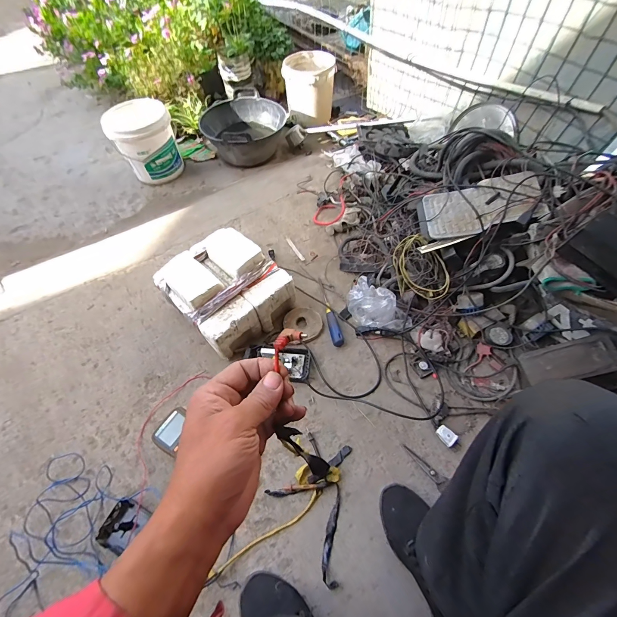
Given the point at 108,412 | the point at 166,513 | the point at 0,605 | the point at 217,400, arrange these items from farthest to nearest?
the point at 108,412
the point at 0,605
the point at 217,400
the point at 166,513

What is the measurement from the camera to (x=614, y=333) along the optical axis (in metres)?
0.645

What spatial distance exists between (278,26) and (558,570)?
1962 millimetres

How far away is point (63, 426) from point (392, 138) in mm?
1339

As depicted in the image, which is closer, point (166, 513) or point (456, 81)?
point (166, 513)

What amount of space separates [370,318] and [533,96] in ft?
2.316

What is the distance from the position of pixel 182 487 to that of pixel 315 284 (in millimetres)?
784

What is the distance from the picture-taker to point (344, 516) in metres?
0.612

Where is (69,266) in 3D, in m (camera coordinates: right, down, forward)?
(-0.799, -0.142, 1.055)

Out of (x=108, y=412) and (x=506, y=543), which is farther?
(x=108, y=412)

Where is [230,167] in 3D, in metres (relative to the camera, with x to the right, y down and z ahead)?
(-0.340, -0.614, 1.372)

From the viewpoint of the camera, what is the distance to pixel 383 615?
527mm

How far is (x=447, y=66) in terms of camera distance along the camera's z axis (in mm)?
1036

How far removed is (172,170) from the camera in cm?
131.2

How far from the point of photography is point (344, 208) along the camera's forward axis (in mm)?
1077

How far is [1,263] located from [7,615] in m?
1.055

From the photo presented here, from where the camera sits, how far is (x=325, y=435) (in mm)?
711

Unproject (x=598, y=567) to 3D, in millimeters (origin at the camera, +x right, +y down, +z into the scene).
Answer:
(230, 206, 251)

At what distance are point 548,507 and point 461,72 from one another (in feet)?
3.991

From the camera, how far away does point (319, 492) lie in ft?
2.087

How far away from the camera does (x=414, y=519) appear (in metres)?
0.574

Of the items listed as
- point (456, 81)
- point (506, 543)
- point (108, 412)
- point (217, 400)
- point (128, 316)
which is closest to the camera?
point (217, 400)

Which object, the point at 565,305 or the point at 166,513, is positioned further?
the point at 565,305
